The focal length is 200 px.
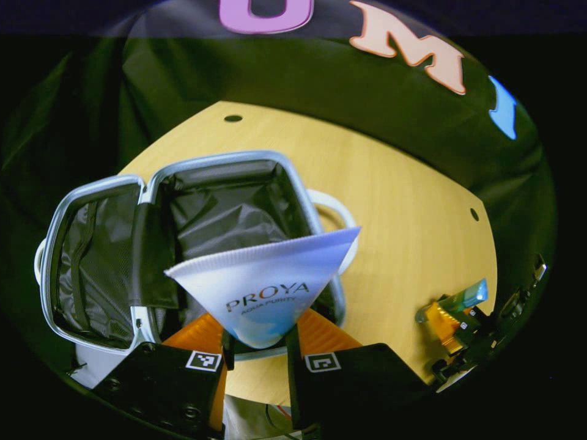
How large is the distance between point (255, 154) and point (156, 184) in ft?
0.561

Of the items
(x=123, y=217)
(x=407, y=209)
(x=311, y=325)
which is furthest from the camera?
(x=407, y=209)

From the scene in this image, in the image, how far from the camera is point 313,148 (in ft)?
1.490

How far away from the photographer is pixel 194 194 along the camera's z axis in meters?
0.300

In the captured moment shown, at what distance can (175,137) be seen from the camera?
407 mm

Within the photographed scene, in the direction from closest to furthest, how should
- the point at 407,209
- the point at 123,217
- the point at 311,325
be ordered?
the point at 311,325
the point at 123,217
the point at 407,209

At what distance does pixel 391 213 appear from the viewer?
1.242 feet

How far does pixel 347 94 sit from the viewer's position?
0.420 m

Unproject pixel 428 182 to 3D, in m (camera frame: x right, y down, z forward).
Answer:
(0.417, -0.128, 0.483)

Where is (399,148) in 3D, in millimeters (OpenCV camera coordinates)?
(349, -255, 526)

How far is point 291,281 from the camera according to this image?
67mm

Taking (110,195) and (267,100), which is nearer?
(110,195)

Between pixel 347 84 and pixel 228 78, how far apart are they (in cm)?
37.2

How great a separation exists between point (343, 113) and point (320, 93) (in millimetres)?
96

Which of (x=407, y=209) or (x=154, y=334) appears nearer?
(x=154, y=334)

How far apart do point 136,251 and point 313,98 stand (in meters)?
0.592

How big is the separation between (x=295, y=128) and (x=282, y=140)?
0.094 m

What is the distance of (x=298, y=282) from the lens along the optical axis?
68 millimetres

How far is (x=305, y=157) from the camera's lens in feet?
1.408

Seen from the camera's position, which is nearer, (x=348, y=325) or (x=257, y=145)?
(x=348, y=325)

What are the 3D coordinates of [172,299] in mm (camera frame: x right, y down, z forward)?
(-136, 105, 175)

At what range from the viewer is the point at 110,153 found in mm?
540

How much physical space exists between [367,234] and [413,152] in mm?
410
